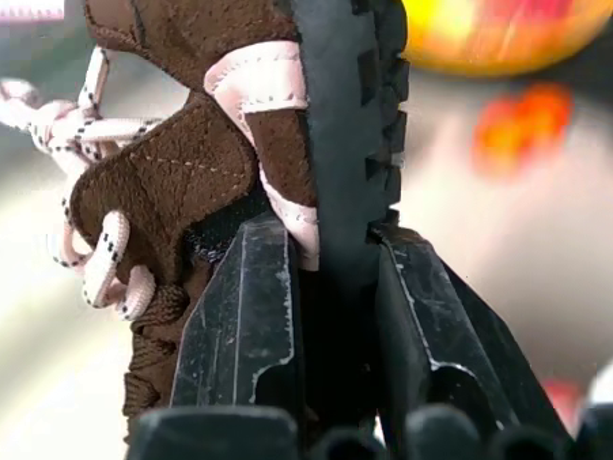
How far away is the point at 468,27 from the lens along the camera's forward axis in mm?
345

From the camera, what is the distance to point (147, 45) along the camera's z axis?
0.338ft

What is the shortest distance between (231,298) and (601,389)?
27.3cm

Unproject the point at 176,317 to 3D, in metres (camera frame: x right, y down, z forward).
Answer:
(-0.029, 0.020, 0.121)

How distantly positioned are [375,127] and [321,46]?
0.050ft

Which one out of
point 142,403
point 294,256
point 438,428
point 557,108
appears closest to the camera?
point 438,428

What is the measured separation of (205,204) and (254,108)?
2.7 centimetres

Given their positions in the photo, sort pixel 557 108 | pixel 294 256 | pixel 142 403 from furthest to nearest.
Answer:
pixel 557 108 → pixel 142 403 → pixel 294 256

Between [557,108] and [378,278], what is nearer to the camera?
[378,278]

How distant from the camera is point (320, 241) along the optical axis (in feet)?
0.292

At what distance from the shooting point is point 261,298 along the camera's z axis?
0.235 ft

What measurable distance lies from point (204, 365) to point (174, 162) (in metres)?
0.055

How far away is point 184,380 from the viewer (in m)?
0.065

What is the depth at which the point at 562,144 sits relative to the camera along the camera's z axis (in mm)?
391

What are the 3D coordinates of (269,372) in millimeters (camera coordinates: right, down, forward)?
(-4, 16, 62)

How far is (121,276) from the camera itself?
0.118 m

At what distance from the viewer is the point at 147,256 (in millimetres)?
118

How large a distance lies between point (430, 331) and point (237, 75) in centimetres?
5.3

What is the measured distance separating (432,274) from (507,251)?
0.290 metres

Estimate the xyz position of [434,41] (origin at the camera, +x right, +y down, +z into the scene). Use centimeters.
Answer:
(8.7, -12.8, 36.4)

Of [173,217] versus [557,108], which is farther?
[557,108]

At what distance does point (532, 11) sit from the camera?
33.2 centimetres

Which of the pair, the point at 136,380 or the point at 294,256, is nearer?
the point at 294,256
